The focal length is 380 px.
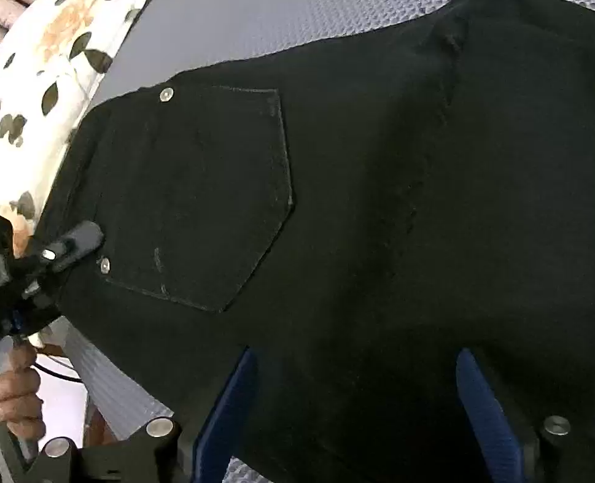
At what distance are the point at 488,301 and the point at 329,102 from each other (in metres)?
0.11

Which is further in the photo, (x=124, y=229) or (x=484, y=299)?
(x=124, y=229)

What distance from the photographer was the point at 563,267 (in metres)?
0.10

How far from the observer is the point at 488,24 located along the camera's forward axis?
128 mm

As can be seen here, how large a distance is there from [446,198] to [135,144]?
0.653 ft

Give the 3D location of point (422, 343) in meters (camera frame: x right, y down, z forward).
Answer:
(0.041, 0.034, 0.119)

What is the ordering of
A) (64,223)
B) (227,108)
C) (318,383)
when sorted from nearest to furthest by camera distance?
(318,383) < (227,108) < (64,223)

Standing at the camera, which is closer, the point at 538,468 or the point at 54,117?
the point at 538,468

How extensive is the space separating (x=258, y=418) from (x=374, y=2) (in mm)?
230

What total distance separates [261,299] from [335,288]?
3.6 centimetres

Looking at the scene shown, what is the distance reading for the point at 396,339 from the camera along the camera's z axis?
0.409 feet

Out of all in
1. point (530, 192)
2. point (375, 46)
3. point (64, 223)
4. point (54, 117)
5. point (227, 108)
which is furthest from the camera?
point (54, 117)

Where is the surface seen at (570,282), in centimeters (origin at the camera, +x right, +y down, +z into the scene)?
(8.5, 1.3, 9.6)

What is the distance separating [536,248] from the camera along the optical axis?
0.343ft

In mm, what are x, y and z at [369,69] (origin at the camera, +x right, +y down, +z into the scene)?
(31, -80, 161)

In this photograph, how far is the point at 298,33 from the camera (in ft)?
0.73

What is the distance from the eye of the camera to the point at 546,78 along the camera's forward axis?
11.1 centimetres

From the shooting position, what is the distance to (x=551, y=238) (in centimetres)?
10.3

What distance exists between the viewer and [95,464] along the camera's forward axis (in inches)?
2.67

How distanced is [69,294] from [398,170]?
235 millimetres

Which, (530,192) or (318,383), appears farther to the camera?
(318,383)

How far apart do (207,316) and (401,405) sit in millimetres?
100

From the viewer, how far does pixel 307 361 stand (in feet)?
0.47
